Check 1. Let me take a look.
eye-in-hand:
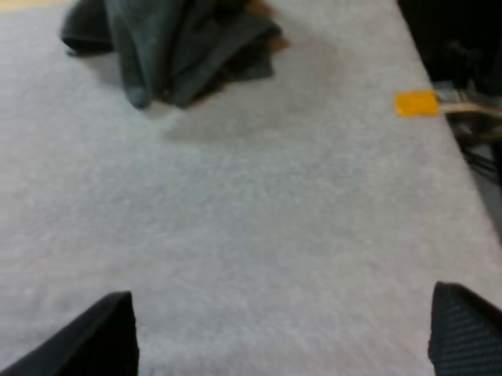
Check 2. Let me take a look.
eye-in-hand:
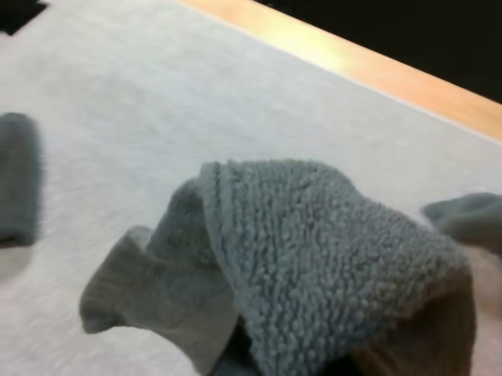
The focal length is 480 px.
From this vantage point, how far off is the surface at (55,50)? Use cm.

60.1 cm

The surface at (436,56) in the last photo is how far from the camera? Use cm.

56.5 cm

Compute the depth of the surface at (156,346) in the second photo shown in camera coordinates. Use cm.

42.8 cm

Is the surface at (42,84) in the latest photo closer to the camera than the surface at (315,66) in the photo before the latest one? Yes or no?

no

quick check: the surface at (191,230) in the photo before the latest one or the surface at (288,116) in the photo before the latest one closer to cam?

the surface at (191,230) in the photo before the latest one

